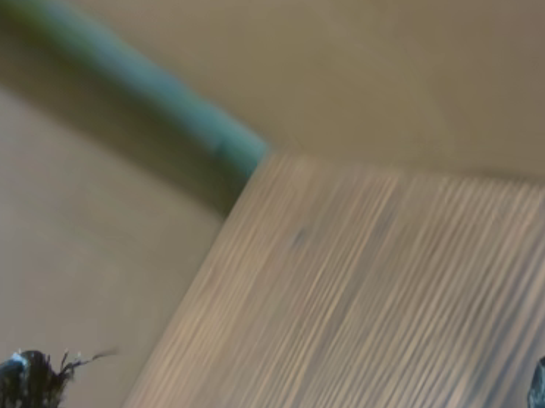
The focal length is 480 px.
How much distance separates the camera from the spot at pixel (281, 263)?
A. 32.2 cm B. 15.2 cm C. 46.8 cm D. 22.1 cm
A
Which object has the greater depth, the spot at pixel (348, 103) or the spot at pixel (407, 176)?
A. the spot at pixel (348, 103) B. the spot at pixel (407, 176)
B
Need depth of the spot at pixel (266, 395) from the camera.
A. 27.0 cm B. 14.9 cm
A
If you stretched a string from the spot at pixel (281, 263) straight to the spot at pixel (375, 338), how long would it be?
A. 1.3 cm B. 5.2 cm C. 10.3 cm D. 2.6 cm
C
